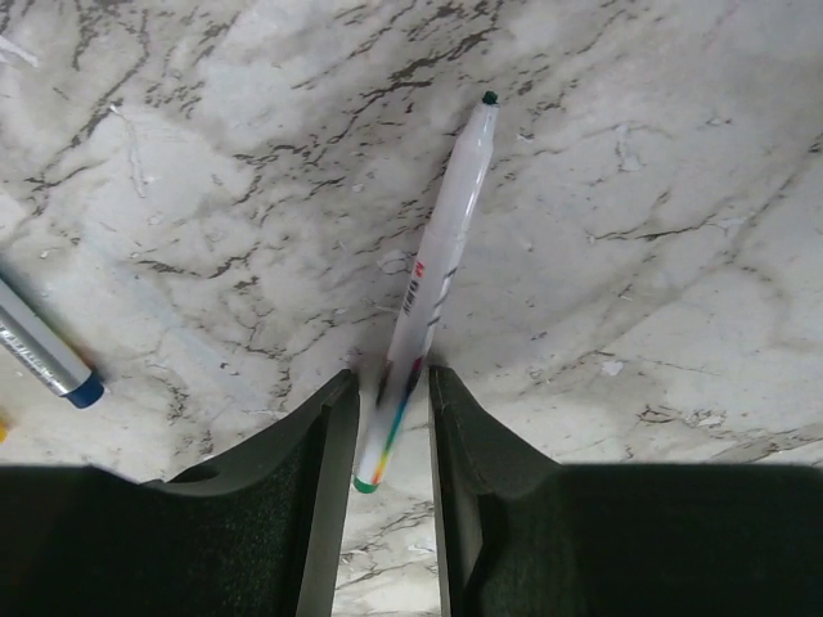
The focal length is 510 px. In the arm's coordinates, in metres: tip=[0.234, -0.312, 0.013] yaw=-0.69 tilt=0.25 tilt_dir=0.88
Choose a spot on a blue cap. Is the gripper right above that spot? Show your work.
Blue cap: pixel (90, 391)
Spot straight below the gripper: (391, 377)
Gap right in the image ≈ -0.086 m
Gap up in the image ≈ 0.002 m
Image right, in the arm's axes = (cos(yaw), sin(yaw)) = (cos(-0.69), sin(-0.69)) = (0.771, -0.637)
Image up, in the arm's axes = (-sin(yaw), cos(yaw)) = (0.637, 0.771)
Move = gap right · image right + gap up · image up = -0.086 · (0.771, -0.637) + 0.002 · (0.637, 0.771) = (-0.065, 0.056) m
New position = tip + move = (0.234, -0.312) + (-0.065, 0.056) = (0.169, -0.256) m
Distance to move = √((-0.065)² + 0.056²) = 0.086 m
Lined up (within 0.02 m)? 0.086 ≥ 0.02, so no
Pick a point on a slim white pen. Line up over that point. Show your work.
Slim white pen: pixel (444, 237)
Spot straight below the gripper: (391, 377)
Gap right in the image ≈ 0.013 m
Gap up in the image ≈ 0.048 m
Image right, in the arm's axes = (cos(yaw), sin(yaw)) = (cos(-0.69), sin(-0.69)) = (0.771, -0.637)
Image up, in the arm's axes = (-sin(yaw), cos(yaw)) = (0.637, 0.771)
Move = gap right · image right + gap up · image up = 0.013 · (0.771, -0.637) + 0.048 · (0.637, 0.771) = (0.041, 0.029) m
New position = tip + move = (0.234, -0.312) + (0.041, 0.029) = (0.275, -0.283) m
Distance to move = √(0.041² + 0.029²) = 0.050 m
Lined up before moving (within 0.02 m)? 0.050 ≥ 0.02, so no
